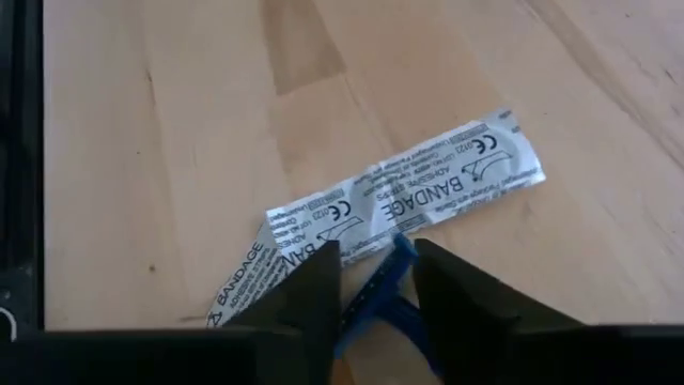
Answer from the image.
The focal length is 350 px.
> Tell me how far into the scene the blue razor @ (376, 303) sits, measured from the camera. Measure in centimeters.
10.7 cm
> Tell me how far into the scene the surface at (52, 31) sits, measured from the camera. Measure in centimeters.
17.6 cm
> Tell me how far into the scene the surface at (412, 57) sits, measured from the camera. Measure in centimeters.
14.4 cm
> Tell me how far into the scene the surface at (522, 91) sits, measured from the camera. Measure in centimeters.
13.1 cm
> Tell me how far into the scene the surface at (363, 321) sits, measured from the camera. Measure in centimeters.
10.6 cm
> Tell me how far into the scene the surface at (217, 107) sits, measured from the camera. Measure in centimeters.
14.5 cm
